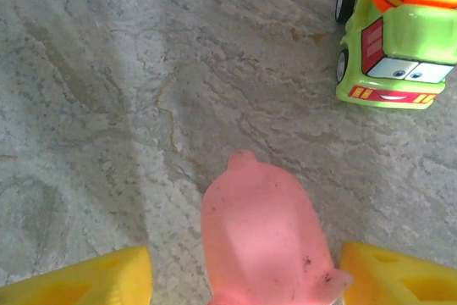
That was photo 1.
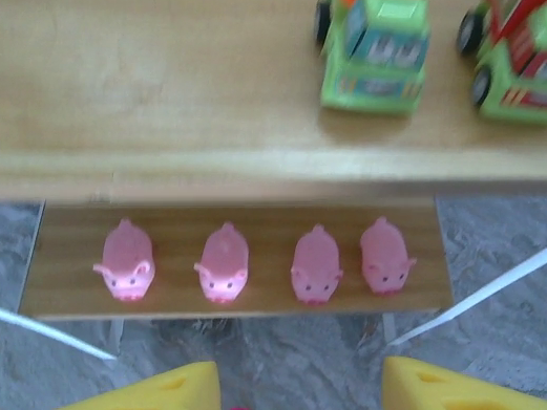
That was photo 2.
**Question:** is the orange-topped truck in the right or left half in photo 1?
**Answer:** right

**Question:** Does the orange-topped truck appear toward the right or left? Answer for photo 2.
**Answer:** right

